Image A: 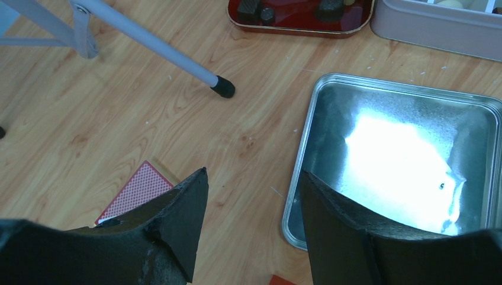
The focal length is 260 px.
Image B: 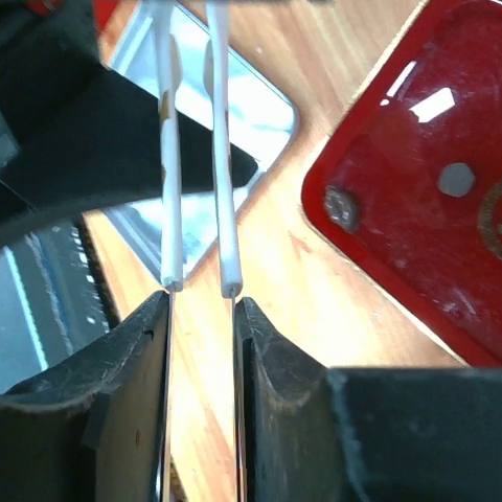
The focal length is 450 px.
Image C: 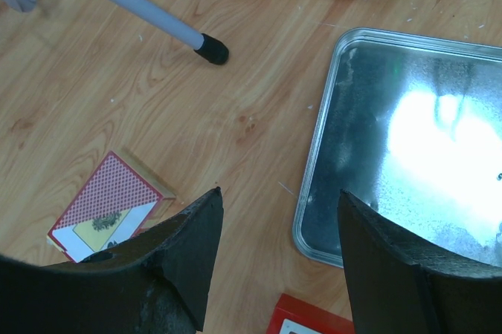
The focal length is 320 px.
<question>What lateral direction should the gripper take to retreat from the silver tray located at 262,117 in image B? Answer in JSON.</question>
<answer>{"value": "left"}</answer>
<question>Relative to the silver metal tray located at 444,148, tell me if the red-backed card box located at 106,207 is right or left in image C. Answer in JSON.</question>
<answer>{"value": "left"}</answer>
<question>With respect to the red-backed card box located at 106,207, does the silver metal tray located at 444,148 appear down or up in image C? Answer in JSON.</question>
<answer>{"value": "up"}</answer>
